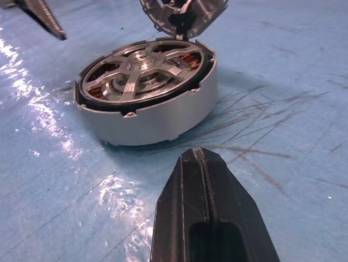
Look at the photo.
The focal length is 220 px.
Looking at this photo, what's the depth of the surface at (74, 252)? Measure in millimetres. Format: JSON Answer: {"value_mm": 97}
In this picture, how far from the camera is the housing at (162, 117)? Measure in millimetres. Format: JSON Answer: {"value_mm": 115}
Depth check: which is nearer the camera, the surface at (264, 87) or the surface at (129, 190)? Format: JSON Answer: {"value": "surface at (129, 190)"}
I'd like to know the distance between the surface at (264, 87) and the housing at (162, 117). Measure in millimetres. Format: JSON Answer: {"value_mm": 88}
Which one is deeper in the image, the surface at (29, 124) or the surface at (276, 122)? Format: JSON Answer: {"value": "surface at (29, 124)"}
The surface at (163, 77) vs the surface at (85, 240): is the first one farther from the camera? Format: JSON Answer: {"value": true}
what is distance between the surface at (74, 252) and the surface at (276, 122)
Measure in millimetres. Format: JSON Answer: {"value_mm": 129}
